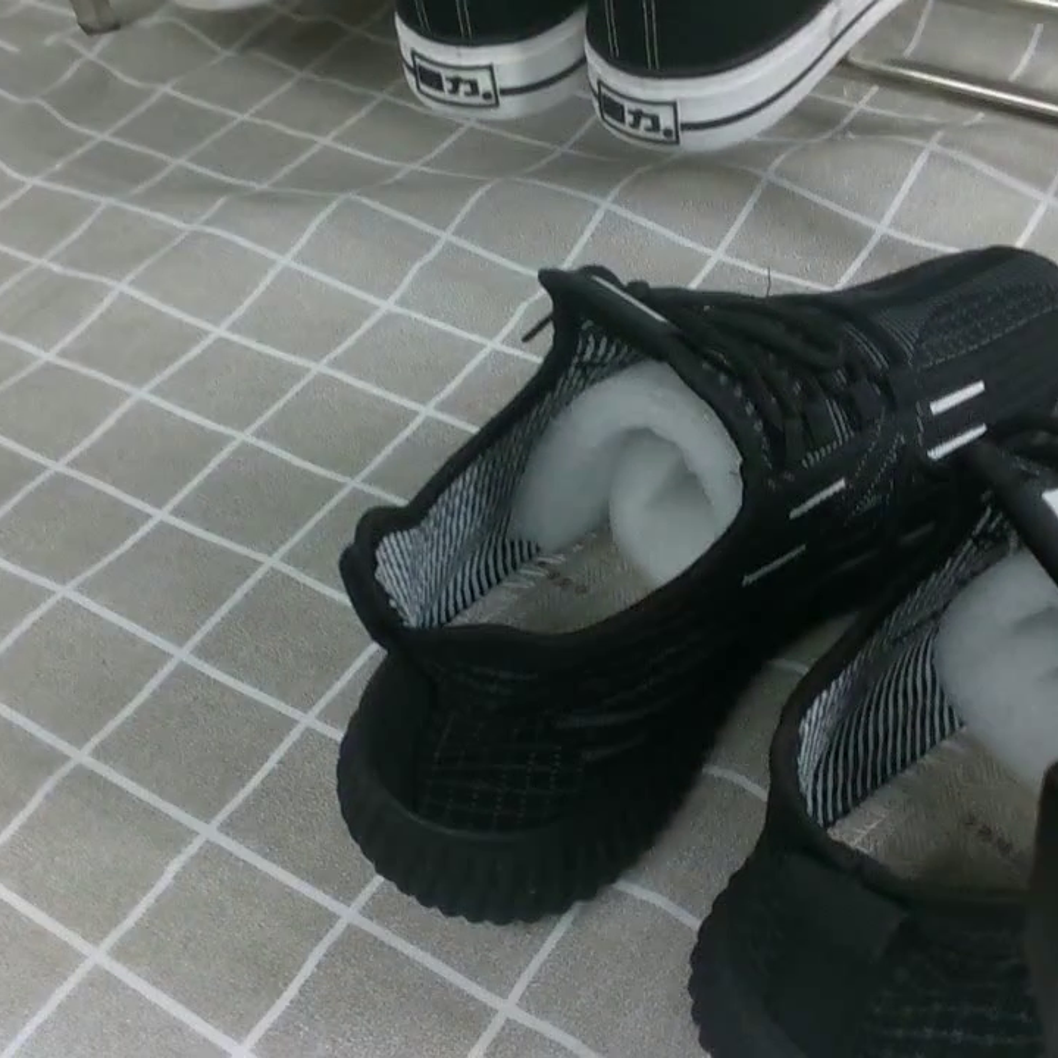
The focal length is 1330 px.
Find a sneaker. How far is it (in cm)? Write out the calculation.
Pixel: (700, 487)
Opposite edges: (343, 815), (867, 283)
Apparent span = √((867 - 343)² + (815 - 283)²) = 747 px
Real span ≈ 20.3 cm
Distance from the camera = focal length × real span / apparent span = 1330 × 20.3 / 747 = 36.1 cm
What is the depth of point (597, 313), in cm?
30.8
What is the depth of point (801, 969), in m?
0.250
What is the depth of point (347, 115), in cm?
61.4
